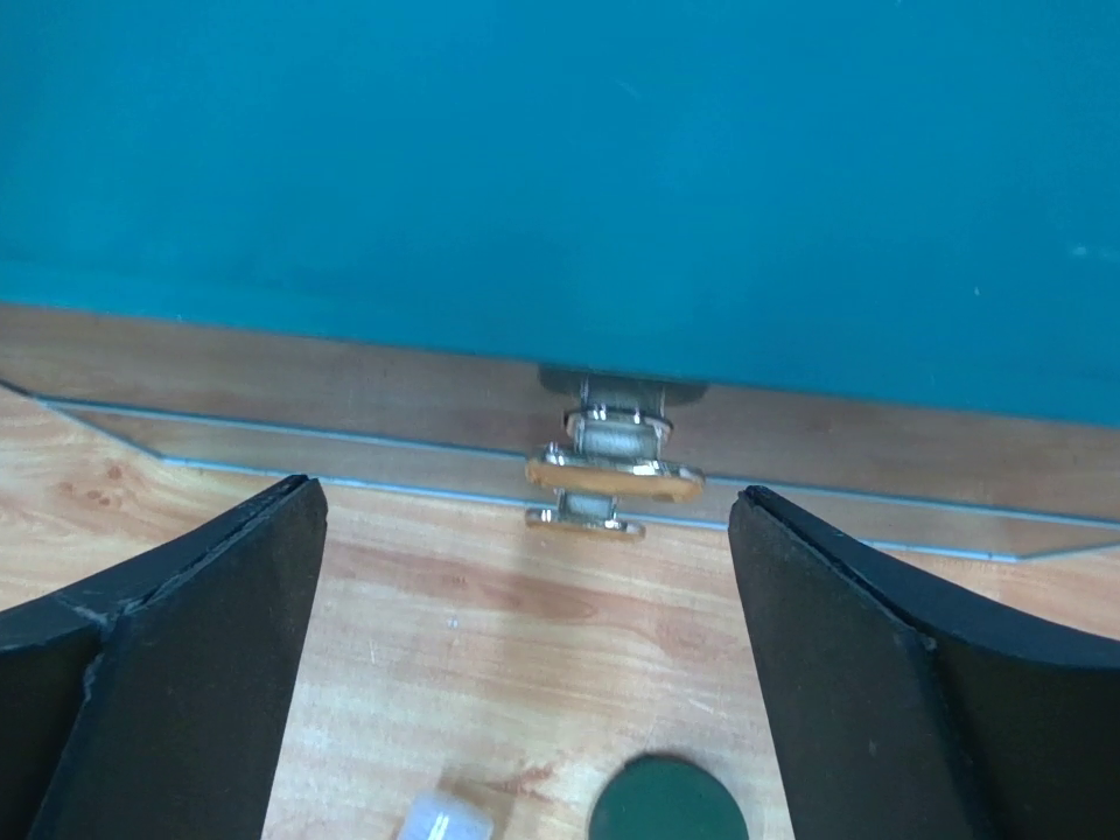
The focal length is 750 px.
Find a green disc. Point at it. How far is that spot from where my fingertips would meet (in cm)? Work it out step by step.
Where the fingertips would meet: at (530, 504), depth ≈ 14.9 cm
Green disc: at (665, 803), depth ≈ 25.2 cm
Ahead = object depth − fingertip depth = 25.2 − 14.9 = 10.3 cm
Right of the fingertips ≈ 4.5 cm
Down from the fingertips ≈ 11.3 cm
Total distance = √(ahead² + right² + down²) = √(10.3² + 4.5² + 11.3²) = 15.9 cm
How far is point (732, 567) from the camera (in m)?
0.284
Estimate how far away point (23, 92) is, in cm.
15.2
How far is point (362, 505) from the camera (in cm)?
29.0
